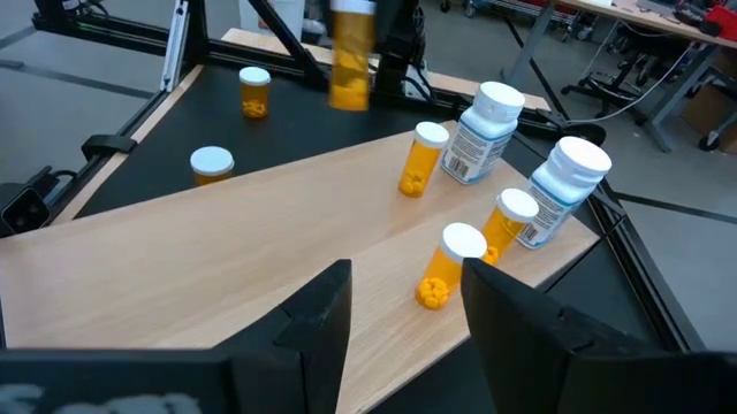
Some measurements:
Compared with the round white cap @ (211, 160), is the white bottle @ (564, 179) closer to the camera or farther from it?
closer
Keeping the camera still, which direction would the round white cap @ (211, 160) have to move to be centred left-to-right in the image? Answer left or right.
right
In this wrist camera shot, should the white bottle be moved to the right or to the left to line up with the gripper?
left
